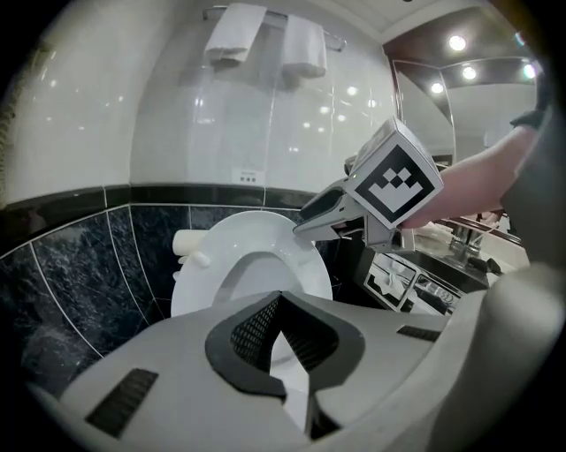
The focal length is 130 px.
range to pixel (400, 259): 31.4cm.
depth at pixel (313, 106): 38.2cm.
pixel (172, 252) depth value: 38.8cm.
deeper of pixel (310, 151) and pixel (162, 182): Pixel (310, 151).
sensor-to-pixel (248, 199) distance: 41.7cm.
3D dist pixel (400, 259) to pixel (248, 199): 50.6cm.
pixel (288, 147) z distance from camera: 40.6cm.
